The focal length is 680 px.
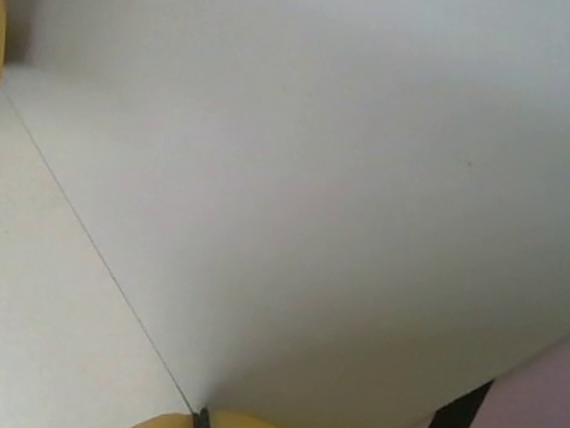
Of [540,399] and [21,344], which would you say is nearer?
[540,399]

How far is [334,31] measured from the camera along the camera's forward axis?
3.26 inches

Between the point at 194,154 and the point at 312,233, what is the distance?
19mm

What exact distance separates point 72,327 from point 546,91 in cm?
6.9

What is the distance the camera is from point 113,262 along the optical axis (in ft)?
0.31

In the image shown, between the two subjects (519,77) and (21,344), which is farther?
(21,344)

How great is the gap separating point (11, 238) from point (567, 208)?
0.247ft

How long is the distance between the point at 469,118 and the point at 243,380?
0.04 m

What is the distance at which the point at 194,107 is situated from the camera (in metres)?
0.09

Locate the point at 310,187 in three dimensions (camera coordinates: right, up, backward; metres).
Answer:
(0.003, 0.003, -0.084)

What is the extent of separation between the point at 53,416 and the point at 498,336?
0.06m

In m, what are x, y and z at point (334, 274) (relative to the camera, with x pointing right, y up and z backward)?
(0.006, -0.007, -0.084)

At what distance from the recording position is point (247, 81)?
86 millimetres

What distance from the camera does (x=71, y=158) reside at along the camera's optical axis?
0.313 feet

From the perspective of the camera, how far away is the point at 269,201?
8.6 cm

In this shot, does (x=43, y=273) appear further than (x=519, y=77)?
Yes

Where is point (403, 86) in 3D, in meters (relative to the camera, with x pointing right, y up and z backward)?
(0.013, 0.015, -0.081)

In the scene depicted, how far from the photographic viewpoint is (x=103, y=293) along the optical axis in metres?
0.10

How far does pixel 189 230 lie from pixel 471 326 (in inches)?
1.44

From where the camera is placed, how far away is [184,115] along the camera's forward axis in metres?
0.09

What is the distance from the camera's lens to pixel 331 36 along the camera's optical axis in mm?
83
